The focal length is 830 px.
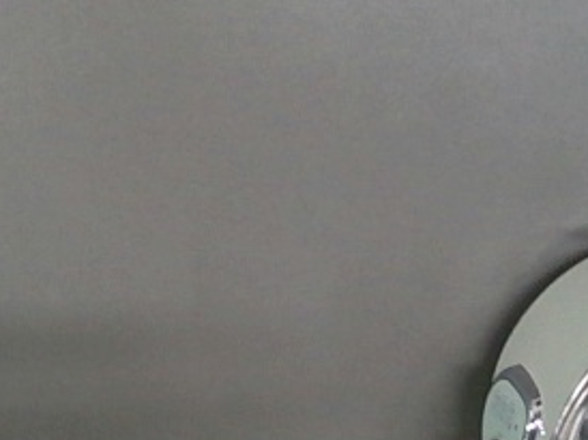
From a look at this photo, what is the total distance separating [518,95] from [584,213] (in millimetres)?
92

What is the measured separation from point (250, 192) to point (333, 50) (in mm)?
108

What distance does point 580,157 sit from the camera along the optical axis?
566 mm

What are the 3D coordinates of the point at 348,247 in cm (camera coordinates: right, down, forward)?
(3.6, 2.0, 56.9)

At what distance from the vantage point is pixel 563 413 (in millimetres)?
469

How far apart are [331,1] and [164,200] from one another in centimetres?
17.0

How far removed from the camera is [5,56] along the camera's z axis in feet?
1.776

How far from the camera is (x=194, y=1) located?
0.541 m

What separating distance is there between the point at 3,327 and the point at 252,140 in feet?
0.713

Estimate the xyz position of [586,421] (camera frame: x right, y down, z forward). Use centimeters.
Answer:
(18.0, 12.5, 51.8)

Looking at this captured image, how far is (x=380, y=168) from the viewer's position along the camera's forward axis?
0.562m

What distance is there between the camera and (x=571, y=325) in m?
0.506

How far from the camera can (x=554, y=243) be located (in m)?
0.574

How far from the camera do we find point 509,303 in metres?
0.580

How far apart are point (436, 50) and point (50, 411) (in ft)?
1.193

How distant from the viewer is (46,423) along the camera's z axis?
0.580m

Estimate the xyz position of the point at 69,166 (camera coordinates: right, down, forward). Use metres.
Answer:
(-0.151, -0.036, 0.554)

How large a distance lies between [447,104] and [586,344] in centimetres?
17.9
